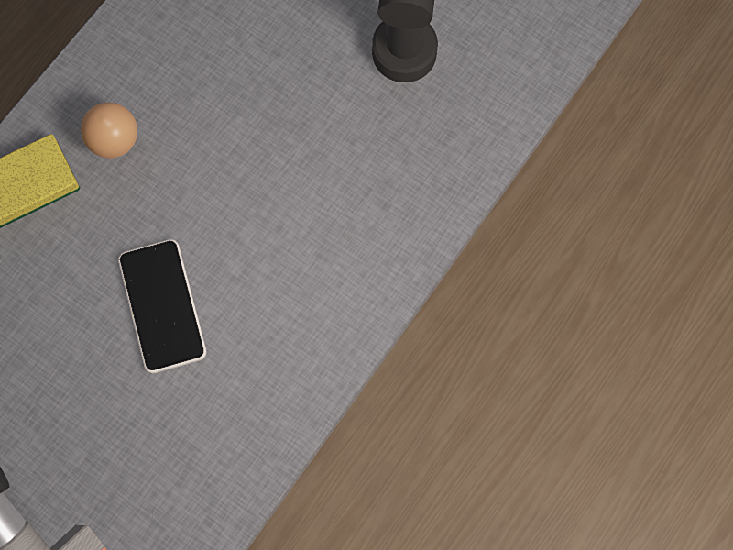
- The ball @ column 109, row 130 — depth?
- around 1.45 m
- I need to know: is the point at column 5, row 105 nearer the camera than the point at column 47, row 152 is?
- no
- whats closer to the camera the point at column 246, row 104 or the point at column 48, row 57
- the point at column 246, row 104
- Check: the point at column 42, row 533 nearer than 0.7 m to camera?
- no
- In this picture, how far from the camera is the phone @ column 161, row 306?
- around 1.45 m
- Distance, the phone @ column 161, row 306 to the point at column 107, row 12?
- around 0.40 m
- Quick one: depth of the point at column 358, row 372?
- around 1.43 m
